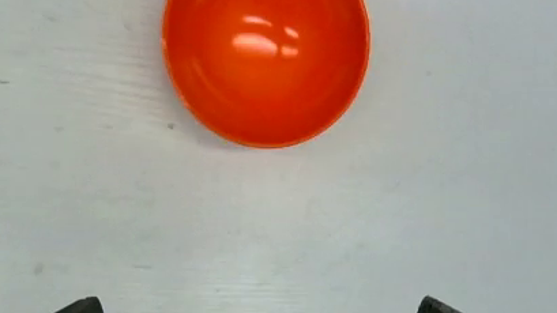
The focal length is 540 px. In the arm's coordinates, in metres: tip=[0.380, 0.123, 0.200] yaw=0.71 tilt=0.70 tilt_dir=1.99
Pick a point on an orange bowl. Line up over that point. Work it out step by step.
Orange bowl: at (266, 30)
Where the gripper would land: (185, 193)
Error right in the image ≈ 0.045 m
Error up in the image ≈ 0.093 m
Image right, in the arm's axes = (cos(yaw), sin(yaw)) = (cos(0.71), sin(0.71)) = (0.758, 0.652)
Image up, in the arm's axes = (-sin(yaw), cos(yaw)) = (-0.652, 0.758)
Move = error right · image right + error up · image up = 0.045 · (0.758, 0.652) + 0.093 · (-0.652, 0.758) = (-0.027, 0.100) m
New position = tip + move = (0.380, 0.123) + (-0.027, 0.100) = (0.353, 0.223) m
Distance to move = √((-0.027)² + 0.100²) = 0.104 m
Already lined up (within 0.02 m)? 0.104 ≥ 0.02, so no
